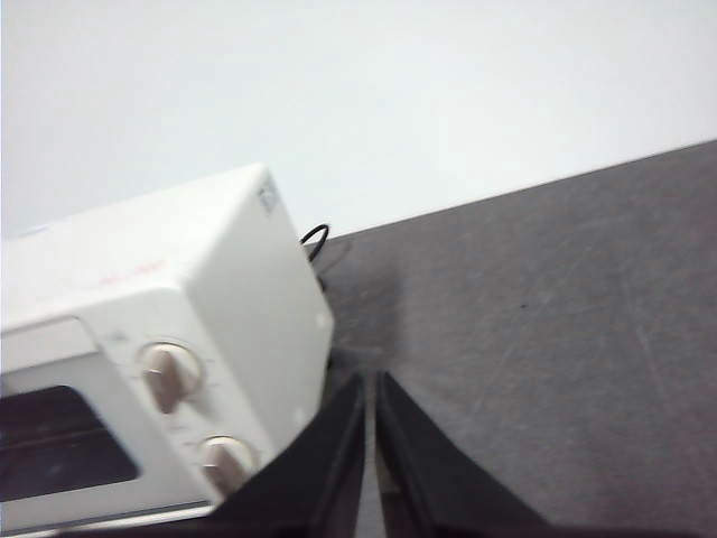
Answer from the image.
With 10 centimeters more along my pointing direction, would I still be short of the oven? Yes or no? Yes
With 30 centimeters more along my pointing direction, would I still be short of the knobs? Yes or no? No
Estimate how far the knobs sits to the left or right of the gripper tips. 10.8 centimeters to the left
